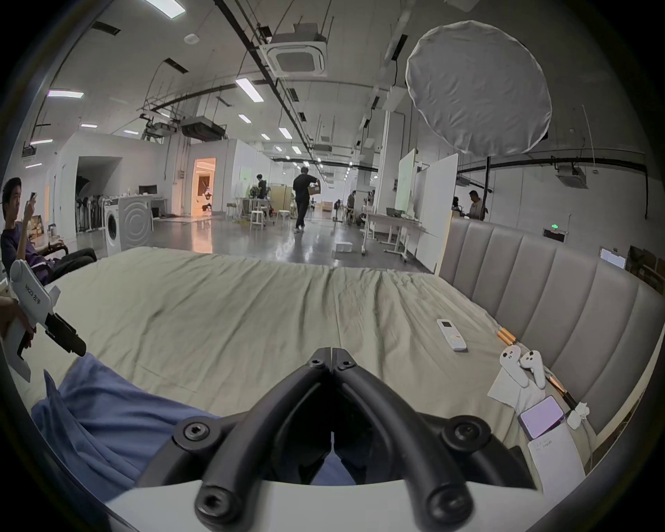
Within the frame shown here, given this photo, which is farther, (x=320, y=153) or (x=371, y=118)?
(x=320, y=153)

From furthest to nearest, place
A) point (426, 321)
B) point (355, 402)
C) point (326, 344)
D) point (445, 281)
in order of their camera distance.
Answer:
point (445, 281) → point (426, 321) → point (326, 344) → point (355, 402)

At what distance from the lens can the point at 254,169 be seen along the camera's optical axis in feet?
22.40

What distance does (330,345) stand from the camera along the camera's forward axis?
1.395ft

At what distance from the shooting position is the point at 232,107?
16.355ft

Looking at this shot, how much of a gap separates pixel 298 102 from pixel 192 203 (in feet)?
17.95

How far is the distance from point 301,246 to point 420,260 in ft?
6.94

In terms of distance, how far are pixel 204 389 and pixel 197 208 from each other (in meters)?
8.25

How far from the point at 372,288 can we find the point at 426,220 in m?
2.83

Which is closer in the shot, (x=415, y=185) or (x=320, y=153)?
(x=415, y=185)

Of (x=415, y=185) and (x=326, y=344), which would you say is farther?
(x=415, y=185)

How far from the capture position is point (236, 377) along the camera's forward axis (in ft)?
0.96

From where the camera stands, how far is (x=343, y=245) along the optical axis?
3297 mm

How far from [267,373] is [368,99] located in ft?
24.20

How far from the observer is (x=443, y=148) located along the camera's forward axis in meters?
5.77

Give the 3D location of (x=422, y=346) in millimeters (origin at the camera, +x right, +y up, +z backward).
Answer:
(228, -203, -442)

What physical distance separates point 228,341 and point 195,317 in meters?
0.14

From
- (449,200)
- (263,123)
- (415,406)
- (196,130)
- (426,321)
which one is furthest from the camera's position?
(263,123)

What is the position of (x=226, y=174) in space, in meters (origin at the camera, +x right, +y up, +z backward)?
(-3.800, 3.279, -5.895)

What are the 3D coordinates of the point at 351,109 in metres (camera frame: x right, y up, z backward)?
(0.647, 5.603, -5.548)

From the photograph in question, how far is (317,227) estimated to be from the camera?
5.75 metres

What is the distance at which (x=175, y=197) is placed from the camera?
17.695 feet

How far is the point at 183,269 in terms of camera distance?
691mm
